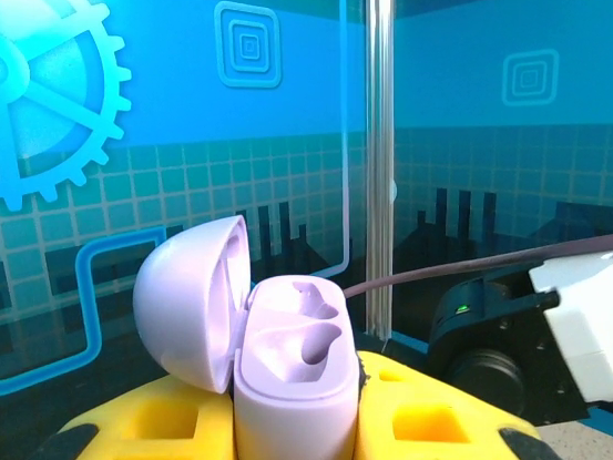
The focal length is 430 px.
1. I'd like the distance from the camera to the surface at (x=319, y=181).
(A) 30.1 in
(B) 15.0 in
A
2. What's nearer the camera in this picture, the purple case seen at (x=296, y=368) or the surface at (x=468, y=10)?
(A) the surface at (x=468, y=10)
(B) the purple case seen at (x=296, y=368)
B
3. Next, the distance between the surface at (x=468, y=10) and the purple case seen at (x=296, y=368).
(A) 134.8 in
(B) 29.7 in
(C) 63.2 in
B
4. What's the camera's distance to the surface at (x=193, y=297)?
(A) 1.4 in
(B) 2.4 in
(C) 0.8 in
B
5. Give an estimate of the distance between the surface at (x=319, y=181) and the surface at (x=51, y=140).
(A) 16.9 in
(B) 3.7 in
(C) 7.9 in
A
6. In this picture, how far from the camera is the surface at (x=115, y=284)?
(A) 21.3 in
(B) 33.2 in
A
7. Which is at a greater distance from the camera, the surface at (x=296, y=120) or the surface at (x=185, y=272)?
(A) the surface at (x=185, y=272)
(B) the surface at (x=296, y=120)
B
